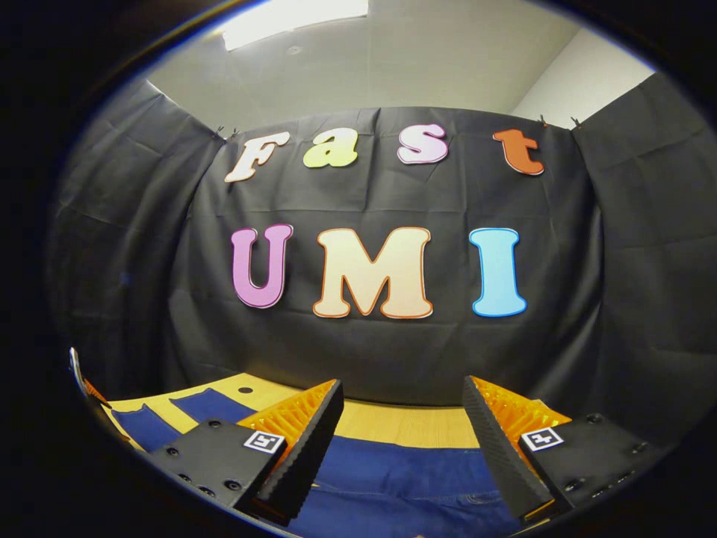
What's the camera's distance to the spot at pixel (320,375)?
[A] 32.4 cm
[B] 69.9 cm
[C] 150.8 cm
[B] 69.9 cm
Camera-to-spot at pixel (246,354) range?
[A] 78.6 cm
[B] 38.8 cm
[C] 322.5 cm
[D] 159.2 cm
[A] 78.6 cm
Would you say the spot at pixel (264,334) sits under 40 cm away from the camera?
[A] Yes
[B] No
[B] No
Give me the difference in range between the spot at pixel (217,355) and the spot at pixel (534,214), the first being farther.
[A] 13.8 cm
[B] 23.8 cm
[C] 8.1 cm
[B] 23.8 cm
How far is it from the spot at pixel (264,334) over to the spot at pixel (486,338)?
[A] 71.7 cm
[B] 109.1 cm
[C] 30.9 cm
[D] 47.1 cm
[A] 71.7 cm
